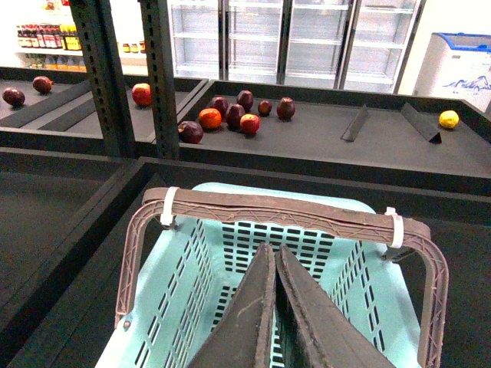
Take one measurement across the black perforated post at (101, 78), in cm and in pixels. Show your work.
Actual span ≈ 7.8 cm
Edges: (89, 81), (122, 74)
Span in pixels = sqrt((122 - 89)^2 + (81 - 74)^2) = 34 px
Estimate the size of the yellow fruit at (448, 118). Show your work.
Actual span ≈ 7.2 cm
Edges: (442, 112), (455, 125)
Span in pixels = sqrt((455 - 442)^2 + (125 - 112)^2) = 18 px
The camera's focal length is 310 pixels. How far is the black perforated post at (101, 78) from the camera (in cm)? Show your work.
Distance from the camera = focal length * actual span / span in pixels = 310 * 7.8 / 34 = 71.1 cm
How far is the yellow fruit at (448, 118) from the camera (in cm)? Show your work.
Distance from the camera = focal length * actual span / span in pixels = 310 * 7.2 / 18 = 124.0 cm
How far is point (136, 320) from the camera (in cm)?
6.2
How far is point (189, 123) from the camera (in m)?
1.016
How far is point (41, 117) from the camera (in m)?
1.241
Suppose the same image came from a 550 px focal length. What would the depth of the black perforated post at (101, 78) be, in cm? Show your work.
Distance from the camera = focal length * actual span / span in pixels = 550 * 7.8 / 34 = 126.2 cm
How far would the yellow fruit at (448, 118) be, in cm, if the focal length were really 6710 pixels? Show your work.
Distance from the camera = focal length * actual span / span in pixels = 6710 * 7.2 / 18 = 2684.0 cm
